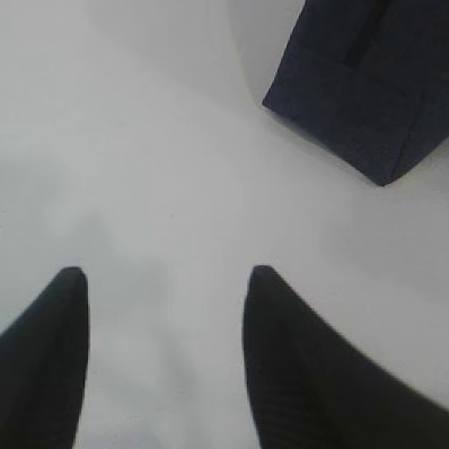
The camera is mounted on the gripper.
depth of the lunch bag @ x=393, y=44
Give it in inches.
Approximately 14.5 inches
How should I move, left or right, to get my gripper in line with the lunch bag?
Right
